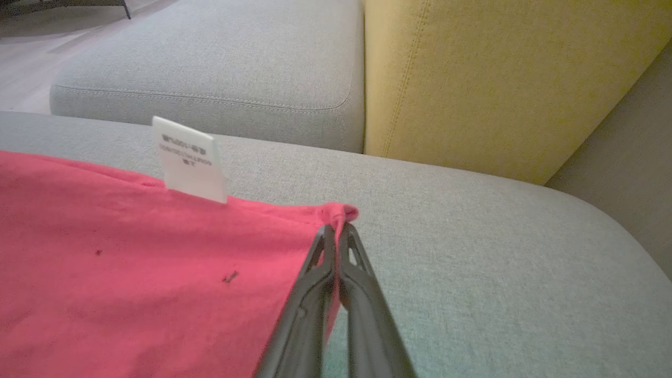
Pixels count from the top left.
What distance is point (81, 315) from the camera at (inches)? 5.0 inches
Check the photo: how much farther is point (57, 43) than point (504, 298) (inches)? 47.9 inches
Which is the more distant of point (56, 90) and point (457, 195)? point (56, 90)
Say which is more distant from the camera: point (508, 320) or point (338, 103). point (338, 103)
What's the 3D distance point (457, 195) to point (81, 315) (inches)? 11.7 inches
How far is point (338, 103) to point (57, 43) (inches)? 74.4 inches
